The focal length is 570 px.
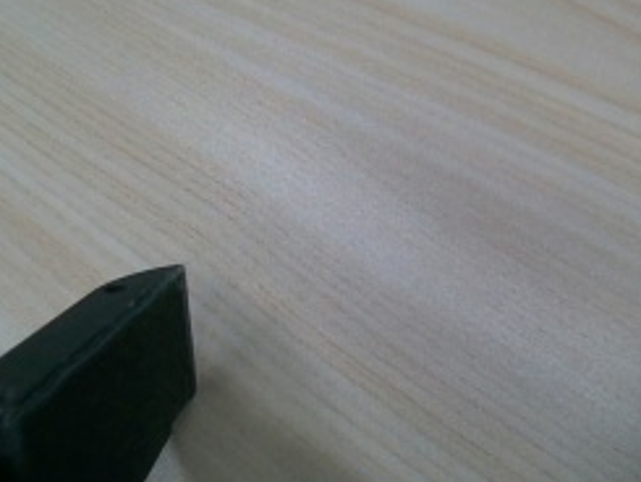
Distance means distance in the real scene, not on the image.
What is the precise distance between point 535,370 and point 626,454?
0.064ft

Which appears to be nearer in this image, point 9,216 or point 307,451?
point 307,451

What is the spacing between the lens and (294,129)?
0.126 metres

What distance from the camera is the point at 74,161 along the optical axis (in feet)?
0.425

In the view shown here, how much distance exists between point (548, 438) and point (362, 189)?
0.192ft

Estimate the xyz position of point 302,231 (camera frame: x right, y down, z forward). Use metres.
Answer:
(-0.003, -0.002, 0.114)

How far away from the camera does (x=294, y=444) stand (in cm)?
9.6

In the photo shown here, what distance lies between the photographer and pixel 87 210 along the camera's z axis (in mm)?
123

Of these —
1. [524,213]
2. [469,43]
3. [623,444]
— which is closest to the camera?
[623,444]

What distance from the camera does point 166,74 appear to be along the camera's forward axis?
13.8cm

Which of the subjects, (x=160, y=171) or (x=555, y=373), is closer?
(x=555, y=373)

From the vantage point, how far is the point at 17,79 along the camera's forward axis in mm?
143

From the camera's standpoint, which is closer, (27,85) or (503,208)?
(503,208)

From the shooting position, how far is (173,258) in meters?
0.115

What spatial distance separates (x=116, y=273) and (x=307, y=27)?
72 mm

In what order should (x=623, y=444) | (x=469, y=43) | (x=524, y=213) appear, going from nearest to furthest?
(x=623, y=444), (x=524, y=213), (x=469, y=43)

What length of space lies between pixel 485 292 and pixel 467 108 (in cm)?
4.4

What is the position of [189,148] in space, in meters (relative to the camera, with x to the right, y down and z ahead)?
(-0.027, -0.020, 0.127)

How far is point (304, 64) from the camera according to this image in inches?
5.30

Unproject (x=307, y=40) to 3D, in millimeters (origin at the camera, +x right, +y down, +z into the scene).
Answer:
(-3, -48, 138)

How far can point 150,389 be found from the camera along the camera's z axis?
76 mm

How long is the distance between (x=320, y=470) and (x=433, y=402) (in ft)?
0.070

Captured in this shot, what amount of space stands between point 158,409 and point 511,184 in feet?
0.252
